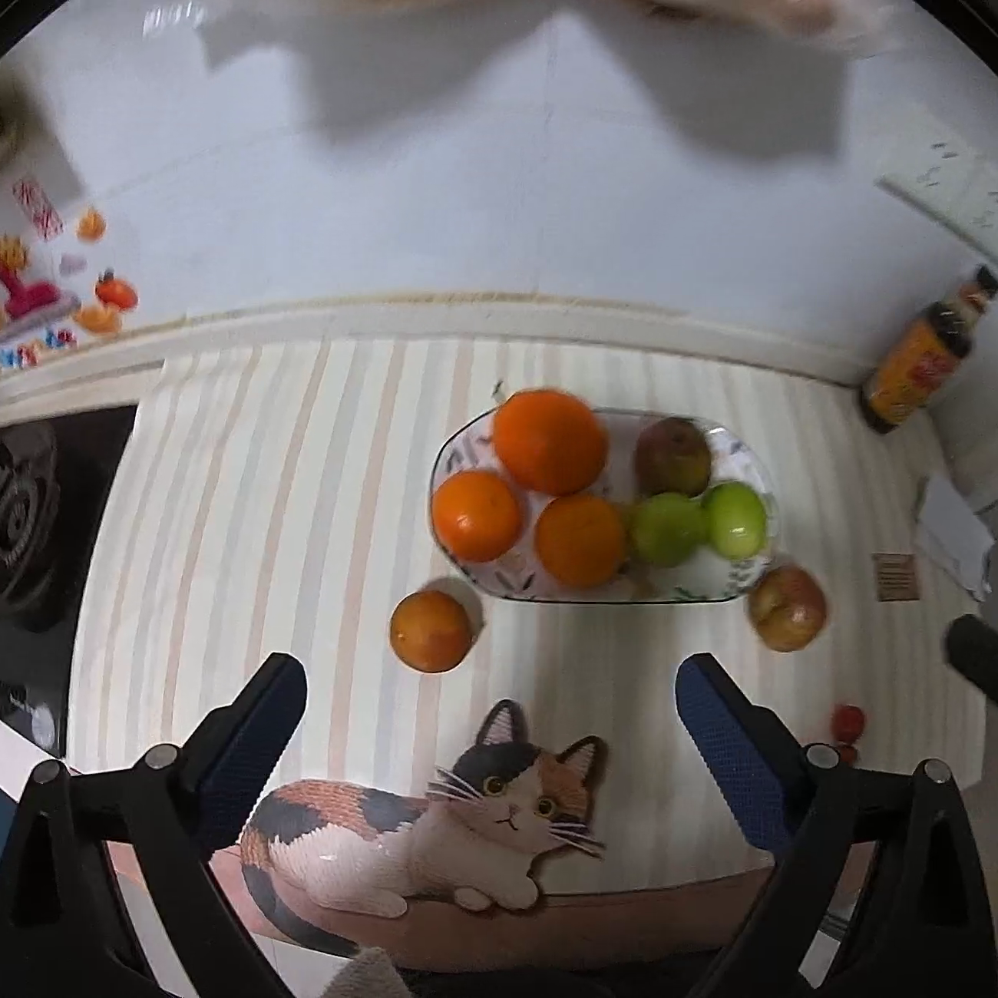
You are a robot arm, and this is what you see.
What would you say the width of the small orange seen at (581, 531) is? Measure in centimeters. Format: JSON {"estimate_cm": 6.0}
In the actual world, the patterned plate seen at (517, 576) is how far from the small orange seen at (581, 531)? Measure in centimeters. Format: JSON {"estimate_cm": 6.1}
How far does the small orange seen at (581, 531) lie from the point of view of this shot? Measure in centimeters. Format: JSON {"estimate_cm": 29.6}
